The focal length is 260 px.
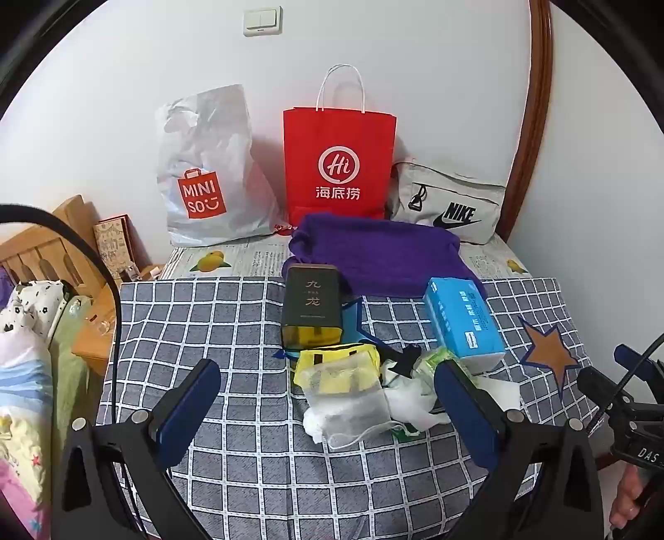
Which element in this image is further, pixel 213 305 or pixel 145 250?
pixel 145 250

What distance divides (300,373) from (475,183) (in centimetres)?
59.9

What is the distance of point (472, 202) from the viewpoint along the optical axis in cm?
53.7

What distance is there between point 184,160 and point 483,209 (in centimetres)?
68.2

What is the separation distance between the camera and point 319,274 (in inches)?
14.80

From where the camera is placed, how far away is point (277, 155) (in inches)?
22.93

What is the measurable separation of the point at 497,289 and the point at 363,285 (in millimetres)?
305

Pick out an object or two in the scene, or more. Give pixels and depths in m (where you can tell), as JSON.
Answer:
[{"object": "blue tissue pack", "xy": [463, 317], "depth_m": 0.333}, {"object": "dark tin", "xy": [311, 305], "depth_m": 0.332}, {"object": "wooden headboard", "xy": [46, 245]}, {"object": "white Miniso bag", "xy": [203, 174], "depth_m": 0.384}, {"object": "purple towel", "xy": [374, 253], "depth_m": 0.519}, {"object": "red paper bag", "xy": [338, 162], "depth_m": 0.480}]

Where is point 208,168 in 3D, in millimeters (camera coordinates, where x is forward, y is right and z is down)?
(380, -210, -213)

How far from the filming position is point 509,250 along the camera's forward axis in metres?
0.608

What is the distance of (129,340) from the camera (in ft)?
1.071

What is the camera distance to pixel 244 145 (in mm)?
388

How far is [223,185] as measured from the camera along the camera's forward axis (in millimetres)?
409

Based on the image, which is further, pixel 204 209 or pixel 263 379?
pixel 204 209

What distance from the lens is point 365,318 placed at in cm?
39.9

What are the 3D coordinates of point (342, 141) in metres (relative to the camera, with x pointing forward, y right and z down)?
(0.449, 0.029, -0.294)

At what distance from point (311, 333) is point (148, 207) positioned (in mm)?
681

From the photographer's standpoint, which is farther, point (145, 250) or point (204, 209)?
point (145, 250)
